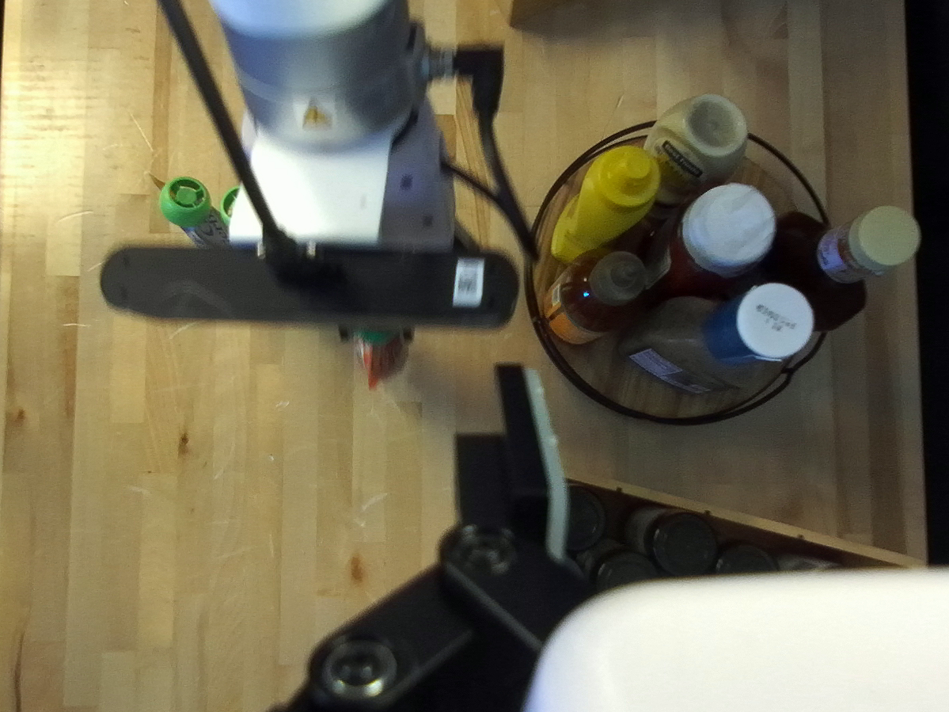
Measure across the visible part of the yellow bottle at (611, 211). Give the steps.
True span: about 4.2 cm
Endpoints: (578, 191), (633, 224)
Span in the image = sqrt((633 - 578)^2 + (224 - 191)^2) = 64 px
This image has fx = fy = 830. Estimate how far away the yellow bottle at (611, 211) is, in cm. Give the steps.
Depth = focal length * true span / span in the image = 830 * 4.2 / 64 = 54.5 cm
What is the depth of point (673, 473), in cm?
67.7
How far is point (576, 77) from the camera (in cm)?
70.2
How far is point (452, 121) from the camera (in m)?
0.697
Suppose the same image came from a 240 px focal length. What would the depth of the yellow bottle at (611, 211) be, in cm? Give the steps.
Depth = focal length * true span / span in the image = 240 * 4.2 / 64 = 15.8 cm
